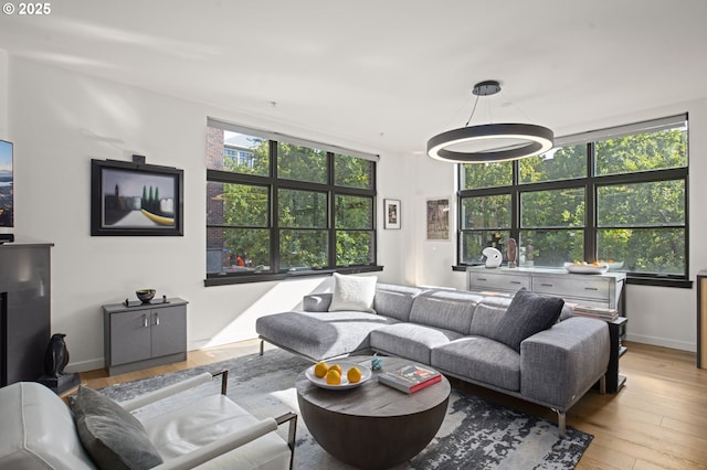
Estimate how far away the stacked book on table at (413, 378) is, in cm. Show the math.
Opposite edges: (377, 375), (442, 377)
Real span ~ 39.6 cm
Span in the image = sqrt((442 - 377)**2 + (377 - 375)**2) = 65 px
Focal length ~ 390 px
Depth = focal length * real span / span in the image = 390 * 39.6 / 65 = 237.6 cm
